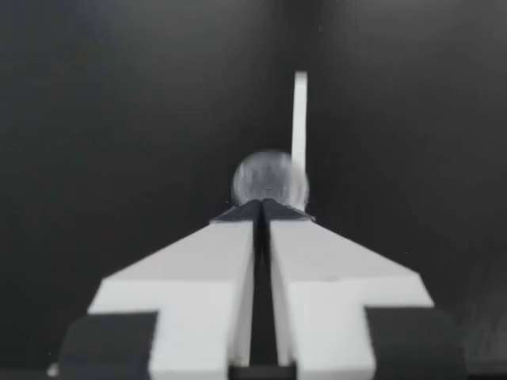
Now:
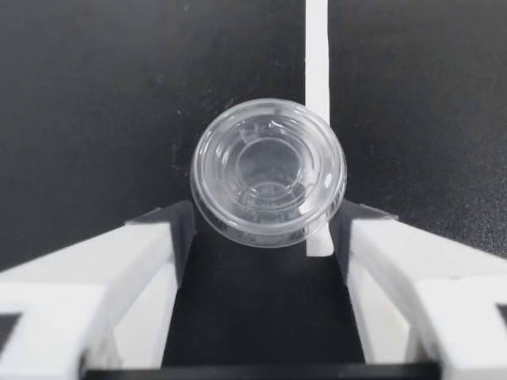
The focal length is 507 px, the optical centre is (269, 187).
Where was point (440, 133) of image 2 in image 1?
[363, 181]
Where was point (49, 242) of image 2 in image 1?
[155, 230]
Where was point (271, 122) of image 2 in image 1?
[273, 169]
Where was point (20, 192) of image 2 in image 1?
[139, 206]
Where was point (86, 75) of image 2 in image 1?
[173, 148]
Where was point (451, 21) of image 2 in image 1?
[373, 124]
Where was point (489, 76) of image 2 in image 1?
[392, 153]
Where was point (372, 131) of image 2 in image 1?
[327, 180]
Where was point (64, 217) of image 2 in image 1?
[163, 218]
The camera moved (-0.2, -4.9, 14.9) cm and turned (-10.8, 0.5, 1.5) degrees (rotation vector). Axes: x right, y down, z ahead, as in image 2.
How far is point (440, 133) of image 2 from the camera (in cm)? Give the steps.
Match in image 1: (363, 181)
Lens distortion: small
With the camera's turn undone = (363, 181) rotated by (10.8, -0.5, -1.5) degrees = (359, 82)
Parallax in x = 359 - 440 = -81 px
Pixels from centre = 359 - 269 = 90 px
Depth = (focal length * move right - pixels from centre * move ahead) / parallax = (507 * (-0.2) - 90 * 14.9) / (-81) = (-101.4 - 1341) / (-81) = -1442.4 / (-81) = 17.8 cm
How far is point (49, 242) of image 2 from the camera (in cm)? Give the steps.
Match in image 1: (155, 230)
Lens distortion: small
With the camera's turn undone = (155, 230) rotated by (10.8, -0.5, -1.5) degrees = (150, 137)
Parallax in y = 137 - 242 = -105 px
Pixels from centre = 137 - 187 = -50 px
Depth = (focal length * move down - pixels from centre * move ahead) / parallax = (507 * (-4.9) - (-50) * 14.9) / (-105) = (-2484.3 - (-745)) / (-105) = -1739.3 / (-105) = 16.6 cm
